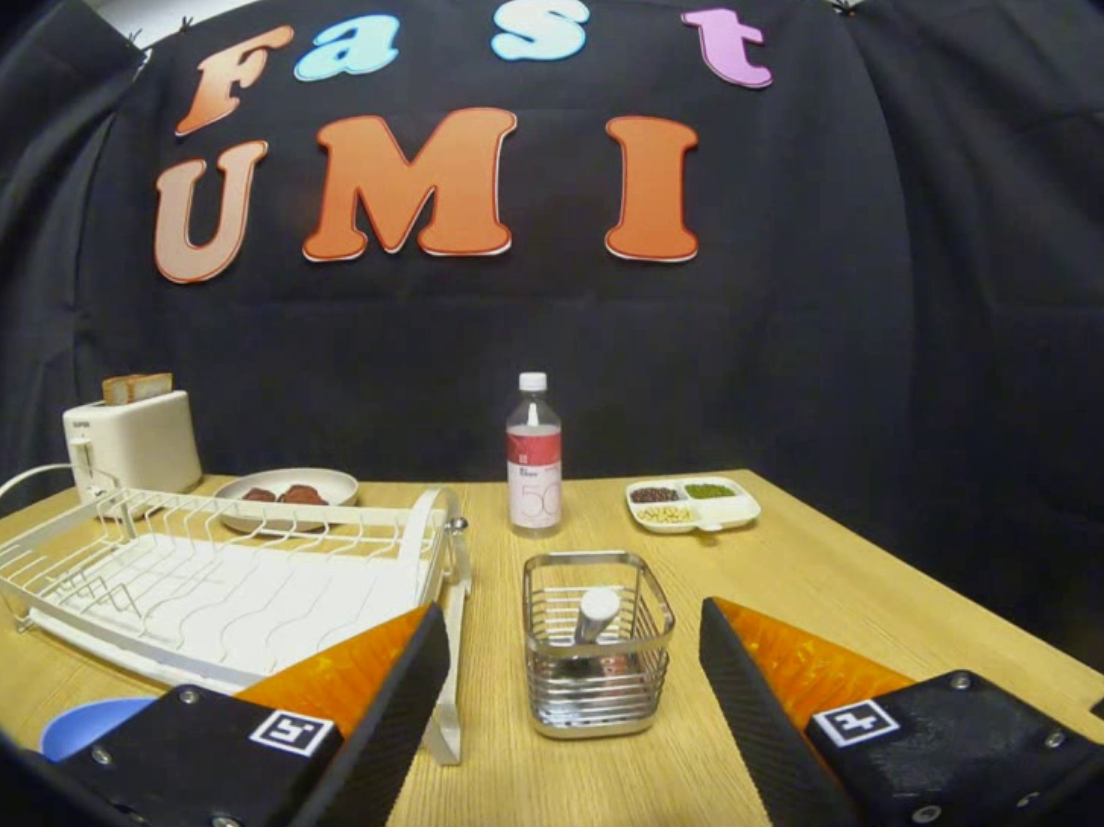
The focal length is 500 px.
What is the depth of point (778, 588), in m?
0.359
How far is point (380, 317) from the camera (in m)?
0.722
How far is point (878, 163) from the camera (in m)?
0.657
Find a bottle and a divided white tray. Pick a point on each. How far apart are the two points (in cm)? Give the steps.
Bottle: pixel (535, 452), depth ≈ 47.9 cm
Divided white tray: pixel (693, 503), depth ≈ 54.1 cm
Offset across the image ≈ 18.8 cm
Depth offset = 54.1 - 47.9 = 6.2 cm
Straight-line distance = √(offset across the image² + depth offset²) = √(18.8² + 6.2²) = 19.8 cm
